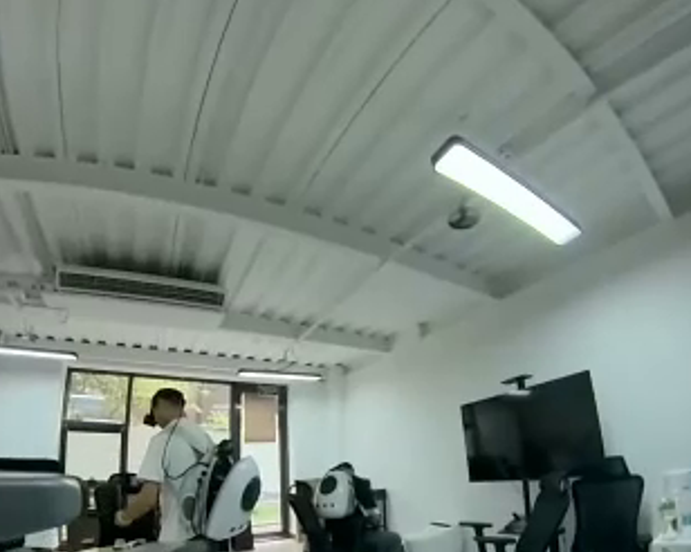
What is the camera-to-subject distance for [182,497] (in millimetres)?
1536

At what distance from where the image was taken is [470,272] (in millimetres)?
3409

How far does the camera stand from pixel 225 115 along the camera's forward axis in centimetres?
196.7

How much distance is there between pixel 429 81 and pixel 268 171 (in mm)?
1171

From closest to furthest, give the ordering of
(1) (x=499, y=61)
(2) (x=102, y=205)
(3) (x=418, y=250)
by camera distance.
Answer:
(1) (x=499, y=61), (2) (x=102, y=205), (3) (x=418, y=250)

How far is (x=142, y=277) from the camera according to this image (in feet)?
10.003

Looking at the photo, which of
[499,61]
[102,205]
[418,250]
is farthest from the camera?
[418,250]

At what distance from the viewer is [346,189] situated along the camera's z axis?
254.7cm

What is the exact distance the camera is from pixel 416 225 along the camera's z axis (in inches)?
113.34

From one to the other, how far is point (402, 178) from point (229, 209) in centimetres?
124.1

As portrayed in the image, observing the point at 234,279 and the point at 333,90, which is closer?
the point at 333,90

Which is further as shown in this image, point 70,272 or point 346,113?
point 70,272

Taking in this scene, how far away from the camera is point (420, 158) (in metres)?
2.317

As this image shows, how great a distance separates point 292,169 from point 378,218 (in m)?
0.807

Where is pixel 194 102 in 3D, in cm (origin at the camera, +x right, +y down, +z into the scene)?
(-85.4, -103.7, 186.0)

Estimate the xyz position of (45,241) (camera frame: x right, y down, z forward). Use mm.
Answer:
(-2668, -459, 2531)

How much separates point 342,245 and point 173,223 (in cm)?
135.8

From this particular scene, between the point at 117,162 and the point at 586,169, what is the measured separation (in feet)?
10.744

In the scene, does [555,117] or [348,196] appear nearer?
[555,117]

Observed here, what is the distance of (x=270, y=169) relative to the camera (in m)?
2.342

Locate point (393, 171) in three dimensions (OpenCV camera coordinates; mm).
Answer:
(333, -737, 2410)

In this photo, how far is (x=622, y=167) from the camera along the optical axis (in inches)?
84.94

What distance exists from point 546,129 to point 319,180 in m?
1.528
